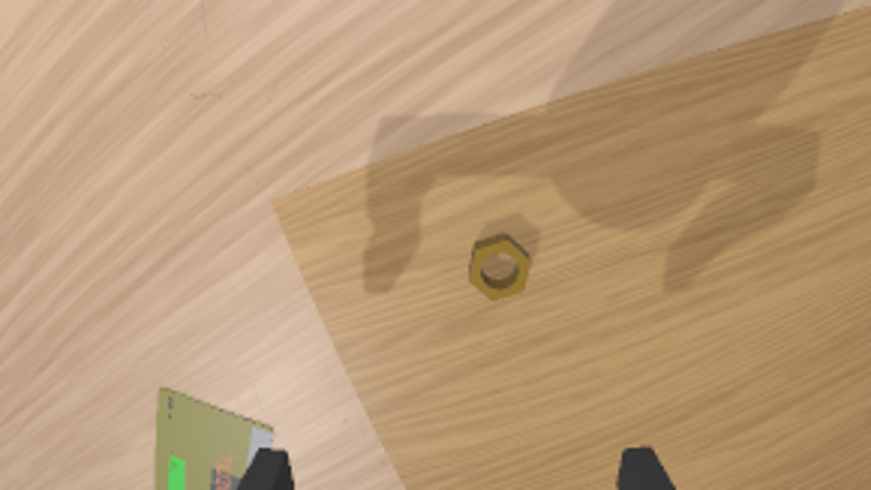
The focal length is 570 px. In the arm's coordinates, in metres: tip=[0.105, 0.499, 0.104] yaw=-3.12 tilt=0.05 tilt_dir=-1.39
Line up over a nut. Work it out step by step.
Nut: pixel (500, 284)
Going straight down, the gripper lands at: (455, 373)
Offset right in the image: about 0.016 m
Offset up in the image: about 0.038 m
Image right, in the arm's axes = (cos(yaw), sin(yaw)) = (cos(-3.12), sin(-3.12)) = (-1.000, -0.022)
Image up, in the arm's axes = (-sin(yaw), cos(yaw)) = (0.022, -1.000)
Move = offset right * image right + offset up * image up = 0.016 * (-1.000, -0.022) + 0.038 * (0.022, -1.000) = (-0.015, -0.038) m
New position = tip + move = (0.105, 0.499) + (-0.015, -0.038) = (0.090, 0.461) m
Distance to move = sqrt((-0.015)^2 + (-0.038)^2) = 0.041 m
Lined up before moving (within 0.02 m)? 0.041 >= 0.02, so no
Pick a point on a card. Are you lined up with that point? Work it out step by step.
Card: pixel (199, 458)
Going straight down, the gripper lands at: (455, 373)
Offset right in the image: about -0.113 m
Offset up in the image: about -0.051 m
Image right, in the arm's axes = (cos(yaw), sin(yaw)) = (cos(-3.12), sin(-3.12)) = (-1.000, -0.022)
Image up, in the arm's axes = (-sin(yaw), cos(yaw)) = (0.022, -1.000)
Move = offset right * image right + offset up * image up = -0.113 * (-1.000, -0.022) + (-0.051) * (0.022, -1.000) = (0.112, 0.053) m
New position = tip + move = (0.105, 0.499) + (0.112, 0.053) = (0.217, 0.552) m
Distance to move = sqrt(0.112^2 + 0.053^2) = 0.124 m
Lined up (within 0.02 m)? 0.124 >= 0.02, so no
